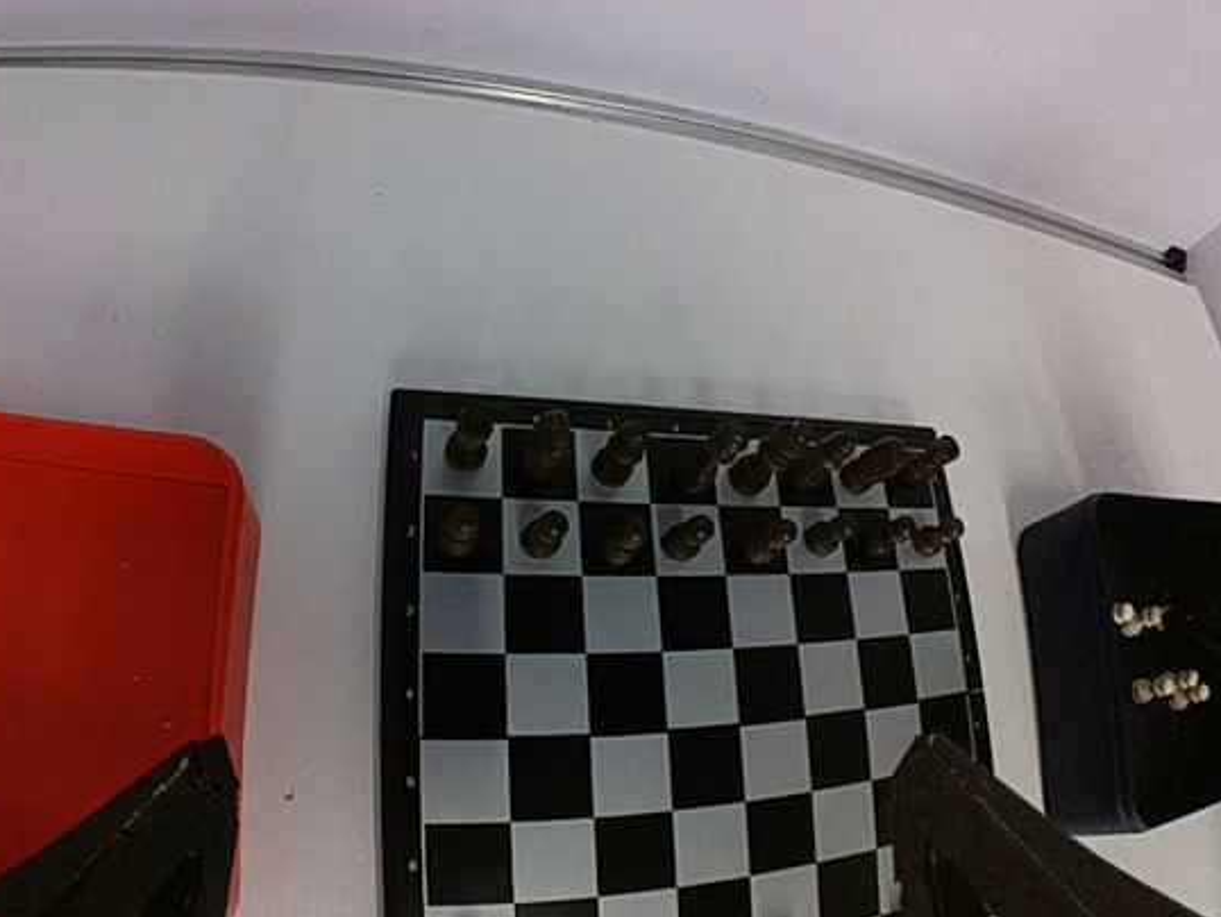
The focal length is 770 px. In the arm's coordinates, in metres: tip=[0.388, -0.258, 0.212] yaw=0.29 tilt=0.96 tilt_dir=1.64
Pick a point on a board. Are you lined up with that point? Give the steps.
Board: at (641, 754)
Where the gripper would land if lowered straight down: (411, 780)
Offset right in the picture ~ 0.087 m
Offset up in the picture ~ 0.012 m
Picture right, in the arm's axes = (cos(yaw), sin(yaw)) = (cos(0.29), sin(0.29)) = (0.958, 0.286)
Picture up, in the arm's axes = (-sin(yaw), cos(yaw)) = (-0.286, 0.958)
Move = offset right * picture right + offset up * picture up = 0.087 * (0.958, 0.286) + 0.012 * (-0.286, 0.958) = (0.080, 0.036) m
New position = tip + move = (0.388, -0.258) + (0.080, 0.036) = (0.468, -0.222) m
Length of the move = sqrt(0.080**2 + 0.036**2) = 0.088 m
Lined up (within 0.02 m)? 0.088 >= 0.02, so no
